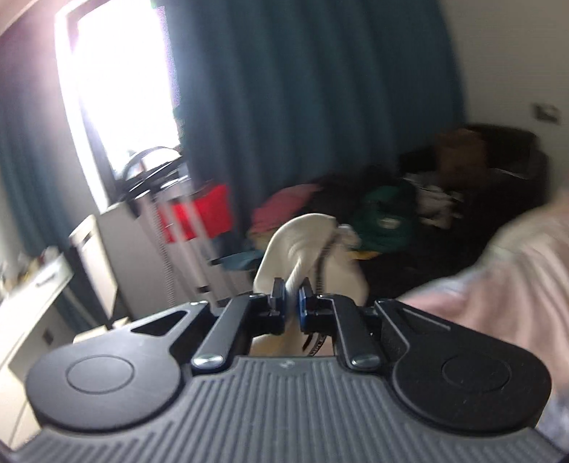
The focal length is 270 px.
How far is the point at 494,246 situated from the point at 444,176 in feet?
3.04

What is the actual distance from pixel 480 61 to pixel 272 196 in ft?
5.23

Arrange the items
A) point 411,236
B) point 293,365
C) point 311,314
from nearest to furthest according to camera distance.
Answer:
1. point 293,365
2. point 311,314
3. point 411,236

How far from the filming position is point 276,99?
4.228 feet

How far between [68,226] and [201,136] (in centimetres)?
110.0

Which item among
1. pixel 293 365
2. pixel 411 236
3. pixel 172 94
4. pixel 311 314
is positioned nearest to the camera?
pixel 293 365

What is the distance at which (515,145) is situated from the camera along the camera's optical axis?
1.01 meters

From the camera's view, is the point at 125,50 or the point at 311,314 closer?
the point at 311,314

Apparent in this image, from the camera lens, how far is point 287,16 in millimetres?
1112

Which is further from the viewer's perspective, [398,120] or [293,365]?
[398,120]

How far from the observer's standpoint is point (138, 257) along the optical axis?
1.55 meters

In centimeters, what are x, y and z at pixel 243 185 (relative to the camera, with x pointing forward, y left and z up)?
(144.7, 22.6, 25.3)

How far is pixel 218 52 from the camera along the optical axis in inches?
45.65

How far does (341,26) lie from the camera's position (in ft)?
3.84

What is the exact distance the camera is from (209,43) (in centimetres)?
113.9

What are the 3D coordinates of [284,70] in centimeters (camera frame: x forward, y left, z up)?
(125.8, 0.3, 86.2)

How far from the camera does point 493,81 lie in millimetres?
1074

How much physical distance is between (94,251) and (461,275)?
48.09 inches

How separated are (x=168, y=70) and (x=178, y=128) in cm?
34.2

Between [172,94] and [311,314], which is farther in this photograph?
[172,94]

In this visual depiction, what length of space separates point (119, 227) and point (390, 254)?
1553mm

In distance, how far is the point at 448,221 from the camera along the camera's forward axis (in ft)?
3.48

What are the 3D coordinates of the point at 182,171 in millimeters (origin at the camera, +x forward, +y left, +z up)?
(1178, 482, 280)
